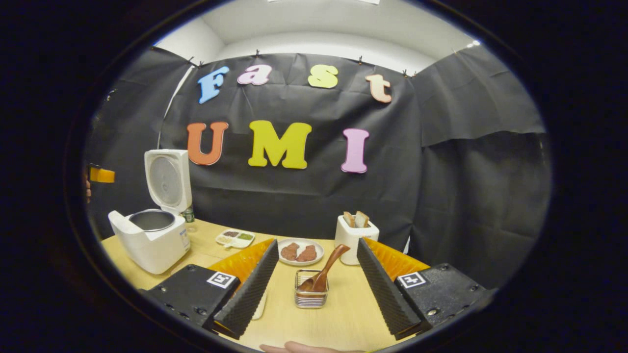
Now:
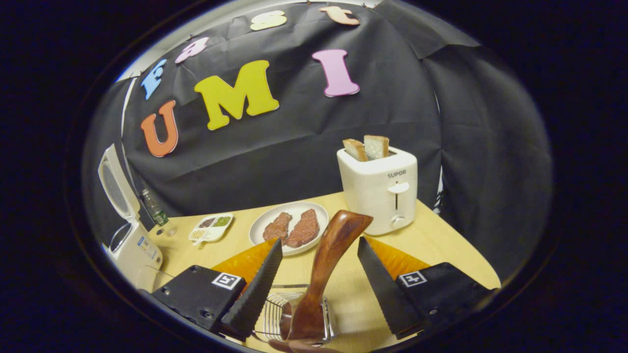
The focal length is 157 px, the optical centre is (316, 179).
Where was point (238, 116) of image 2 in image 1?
[274, 164]
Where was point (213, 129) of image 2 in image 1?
[251, 164]
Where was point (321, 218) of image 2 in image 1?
[318, 251]
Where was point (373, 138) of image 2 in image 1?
[361, 215]
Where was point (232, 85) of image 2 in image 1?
[279, 137]
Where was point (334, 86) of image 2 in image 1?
[349, 163]
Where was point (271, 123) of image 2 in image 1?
[295, 177]
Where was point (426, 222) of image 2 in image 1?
hidden
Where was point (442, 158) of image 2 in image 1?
[411, 230]
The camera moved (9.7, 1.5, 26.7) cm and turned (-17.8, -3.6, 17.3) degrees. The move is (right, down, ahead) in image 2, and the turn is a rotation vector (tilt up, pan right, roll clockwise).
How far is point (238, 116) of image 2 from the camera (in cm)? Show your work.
Same point in image 1: (274, 164)
Lens distortion: too large to triangulate
Depth by eye ≈ 57.7 cm
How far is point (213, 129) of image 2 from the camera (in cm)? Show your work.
Same point in image 1: (251, 164)
Lens distortion: too large to triangulate
Depth by eye ≈ 57.3 cm
